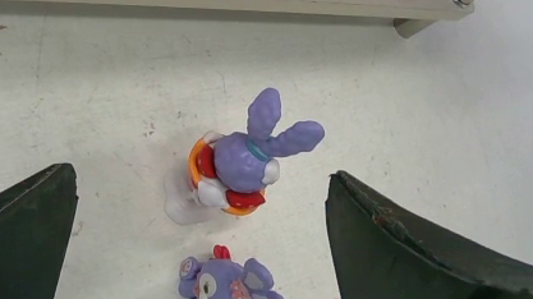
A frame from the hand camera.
Relative to my fingertips, how far to the side is the upright bunny at pixel 243,157? Use centimetres. No need to be exact.
Answer: right by 2
From where this photo was taken, how far away is the upright bunny at pixel 243,157? Use centimetres. No need to be exact. Leave out the unit.
Answer: 26
